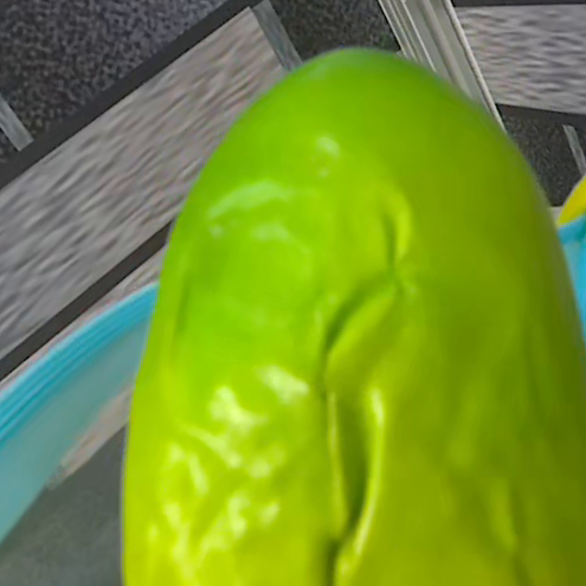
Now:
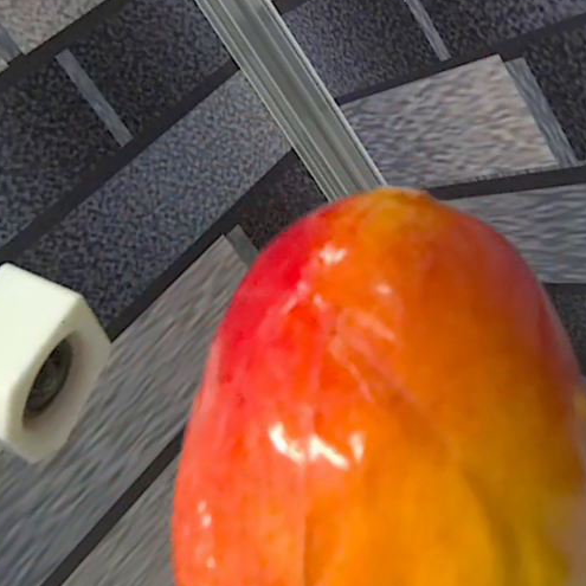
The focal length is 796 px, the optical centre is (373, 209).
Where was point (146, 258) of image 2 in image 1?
[159, 18]
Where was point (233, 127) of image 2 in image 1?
out of view
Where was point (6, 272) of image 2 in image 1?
moved
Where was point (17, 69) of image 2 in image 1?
out of view
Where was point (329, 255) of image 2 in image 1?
moved
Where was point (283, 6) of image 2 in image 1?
out of view
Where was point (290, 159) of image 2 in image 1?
out of view
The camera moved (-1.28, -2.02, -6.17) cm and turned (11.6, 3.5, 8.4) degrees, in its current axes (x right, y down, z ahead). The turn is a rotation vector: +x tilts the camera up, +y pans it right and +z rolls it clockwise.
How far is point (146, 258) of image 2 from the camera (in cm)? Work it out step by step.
In image 1: (159, 18)
Lens distortion: small, but non-square pixels can throw off triangulation
Depth by eye ≈ 57.8 cm
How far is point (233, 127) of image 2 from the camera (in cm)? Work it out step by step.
In image 1: out of view, so can't triangulate
Depth by eye ≈ 62.7 cm
